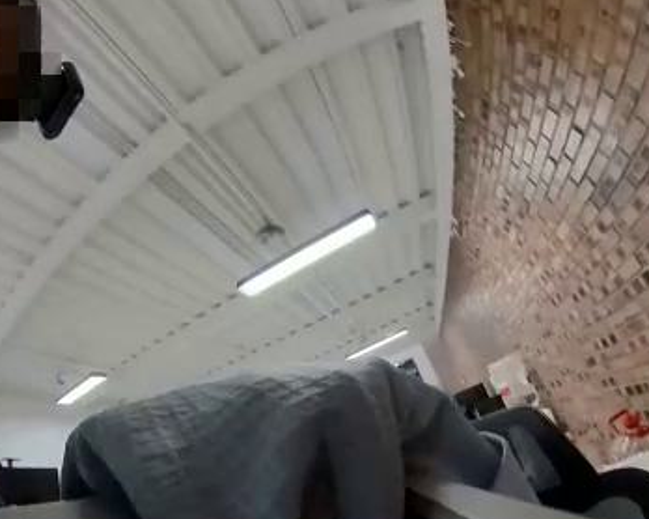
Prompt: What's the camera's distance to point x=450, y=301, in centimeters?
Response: 360.5 cm

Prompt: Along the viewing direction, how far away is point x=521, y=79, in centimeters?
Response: 89.3 cm

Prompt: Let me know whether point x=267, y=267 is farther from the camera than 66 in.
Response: Yes

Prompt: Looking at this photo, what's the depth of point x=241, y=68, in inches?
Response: 55.8 in

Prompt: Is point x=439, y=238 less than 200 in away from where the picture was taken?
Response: Yes

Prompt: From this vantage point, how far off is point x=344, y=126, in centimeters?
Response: 192.7 cm

